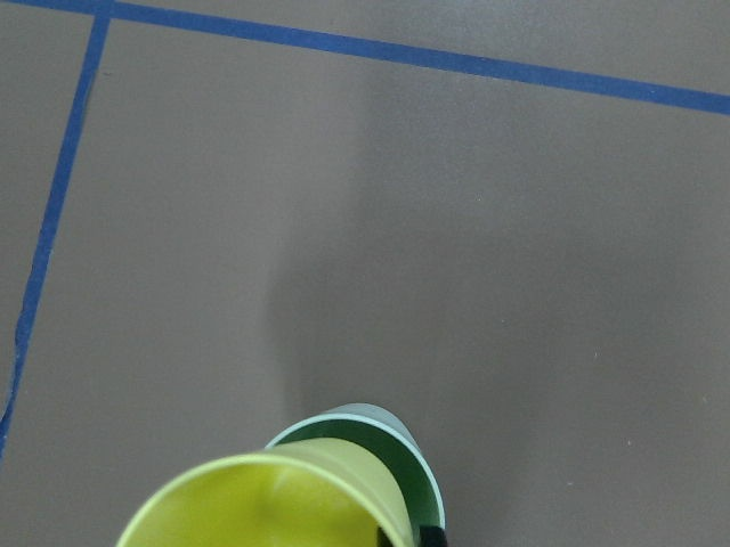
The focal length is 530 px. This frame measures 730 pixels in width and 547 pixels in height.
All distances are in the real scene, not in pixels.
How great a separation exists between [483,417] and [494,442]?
14 mm

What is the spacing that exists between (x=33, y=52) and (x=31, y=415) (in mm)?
211

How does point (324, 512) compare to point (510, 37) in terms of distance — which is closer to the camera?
point (324, 512)

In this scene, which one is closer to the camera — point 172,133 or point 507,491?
point 507,491

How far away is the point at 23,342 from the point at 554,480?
0.984 feet

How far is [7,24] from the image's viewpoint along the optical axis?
312 mm

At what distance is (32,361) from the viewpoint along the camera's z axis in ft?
0.97

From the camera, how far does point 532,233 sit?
27.8 cm

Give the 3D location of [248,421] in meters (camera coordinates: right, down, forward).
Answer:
(-0.063, 0.081, 0.284)

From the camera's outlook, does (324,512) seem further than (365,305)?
No

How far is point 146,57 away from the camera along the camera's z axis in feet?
0.99

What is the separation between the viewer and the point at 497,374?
10.80 inches

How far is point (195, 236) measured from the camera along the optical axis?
0.29 metres

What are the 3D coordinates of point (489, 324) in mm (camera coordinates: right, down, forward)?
(65, 28, 276)

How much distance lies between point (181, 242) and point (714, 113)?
0.29 metres

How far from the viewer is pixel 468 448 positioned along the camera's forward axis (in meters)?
0.27

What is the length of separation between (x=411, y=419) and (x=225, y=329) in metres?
0.11

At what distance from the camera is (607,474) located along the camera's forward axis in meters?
0.27

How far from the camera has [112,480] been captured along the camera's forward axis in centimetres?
28.8

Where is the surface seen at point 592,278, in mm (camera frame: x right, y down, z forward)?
(118, 4, 273)

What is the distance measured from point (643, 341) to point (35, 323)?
13.04 inches
